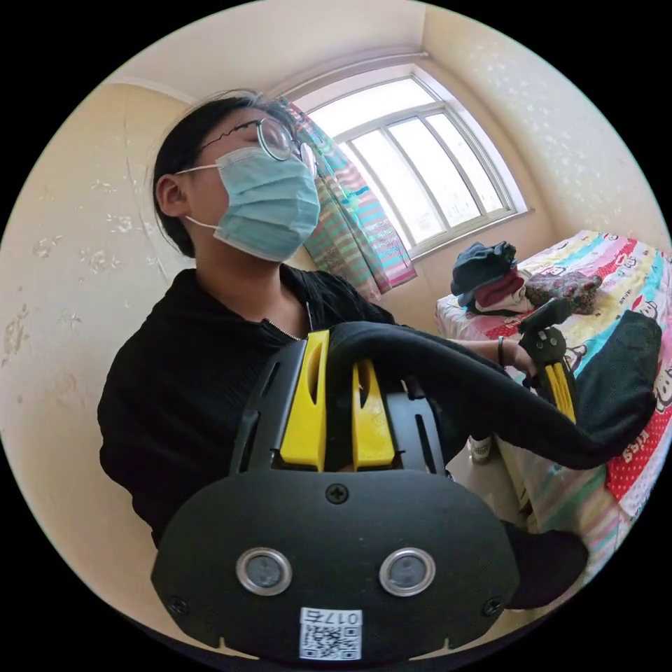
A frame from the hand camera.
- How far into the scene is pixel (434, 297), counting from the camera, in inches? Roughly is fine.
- 61 in.
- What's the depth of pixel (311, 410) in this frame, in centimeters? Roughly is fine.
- 7 cm.
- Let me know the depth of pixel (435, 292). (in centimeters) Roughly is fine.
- 155 cm.
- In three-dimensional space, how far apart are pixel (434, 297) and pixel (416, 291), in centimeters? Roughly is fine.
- 18 cm.
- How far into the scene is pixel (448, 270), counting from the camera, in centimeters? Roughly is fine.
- 147 cm.
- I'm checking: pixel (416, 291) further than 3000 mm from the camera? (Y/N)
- N.
